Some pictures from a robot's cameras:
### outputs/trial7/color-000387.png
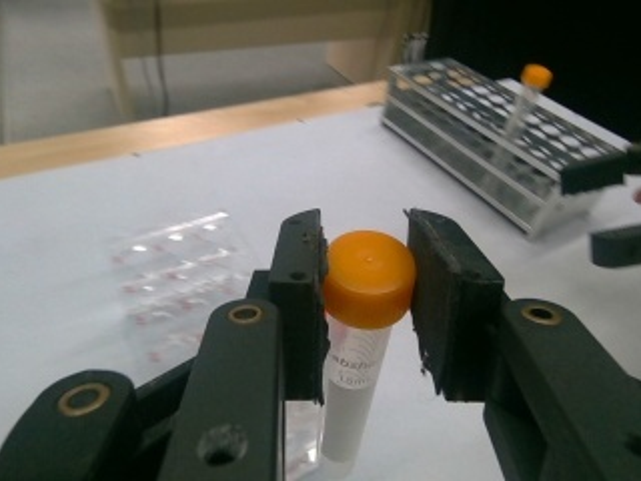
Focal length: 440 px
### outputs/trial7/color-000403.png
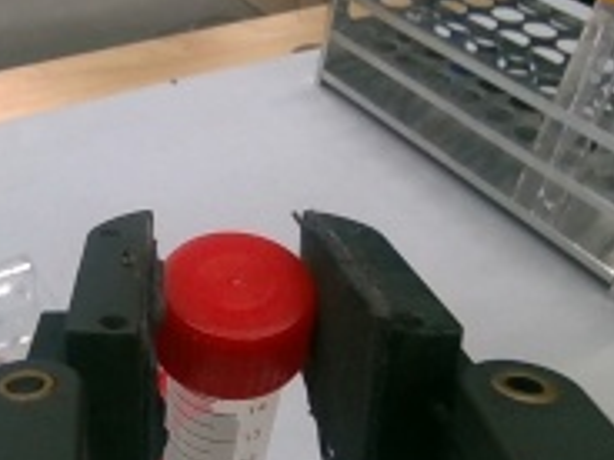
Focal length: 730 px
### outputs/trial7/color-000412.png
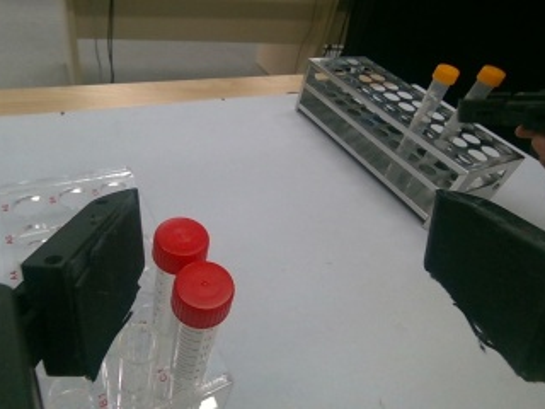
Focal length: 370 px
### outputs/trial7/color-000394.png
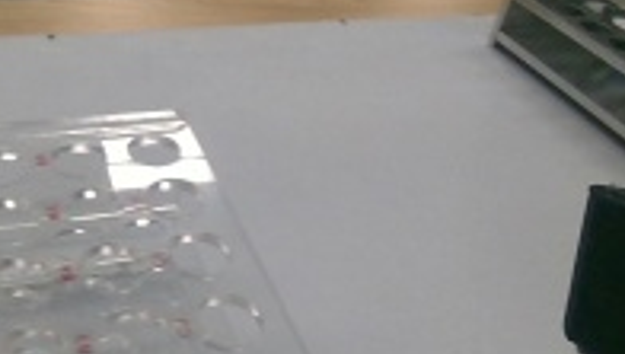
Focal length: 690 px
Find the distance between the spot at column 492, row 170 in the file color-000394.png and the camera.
That's 14.9 inches.

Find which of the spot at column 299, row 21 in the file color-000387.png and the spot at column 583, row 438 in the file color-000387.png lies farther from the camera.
Looks like the spot at column 299, row 21 in the file color-000387.png.

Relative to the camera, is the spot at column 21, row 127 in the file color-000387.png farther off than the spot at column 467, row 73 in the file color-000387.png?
Yes

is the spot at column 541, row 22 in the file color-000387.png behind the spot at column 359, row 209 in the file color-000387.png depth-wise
Yes

